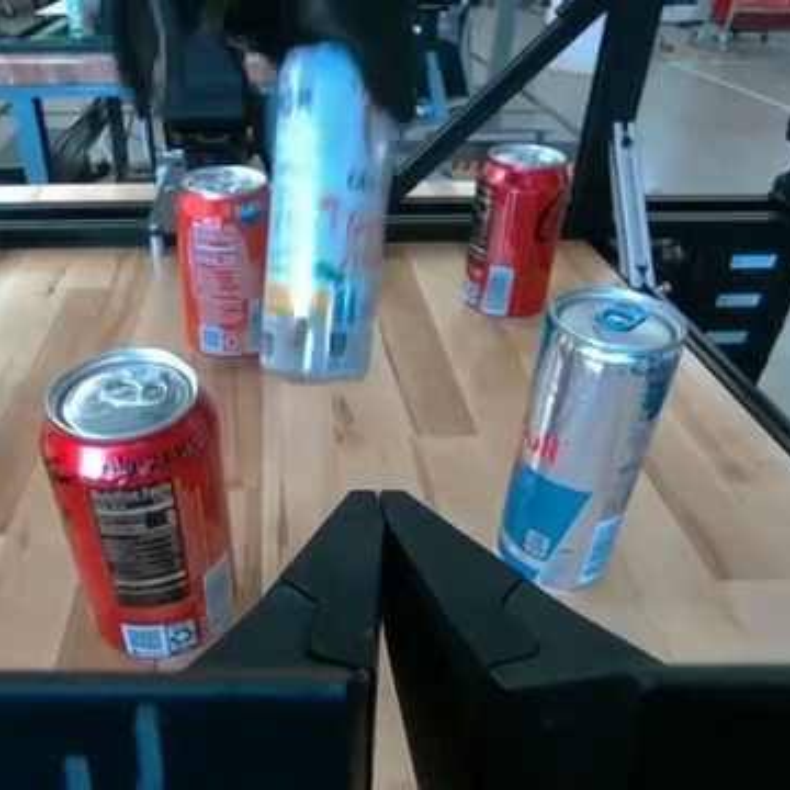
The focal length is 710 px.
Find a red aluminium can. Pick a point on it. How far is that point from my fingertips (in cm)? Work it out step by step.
Where the fingertips would meet: at (382, 525), depth ~ 11.0 cm
Red aluminium can: at (220, 209), depth ~ 43.9 cm
Forward = object depth - fingertip depth = 43.9 - 11.0 = 32.9 cm
Right of the fingertips ~ -6.9 cm
Down from the fingertips ~ -13.7 cm
Straight-line distance = sqrt(forward**2 + right**2 + down**2) = sqrt(32.9**2 + (-6.9)**2 + (-13.7)**2) = 36.3 cm
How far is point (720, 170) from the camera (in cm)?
304.3
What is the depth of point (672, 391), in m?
0.481
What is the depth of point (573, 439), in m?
0.291
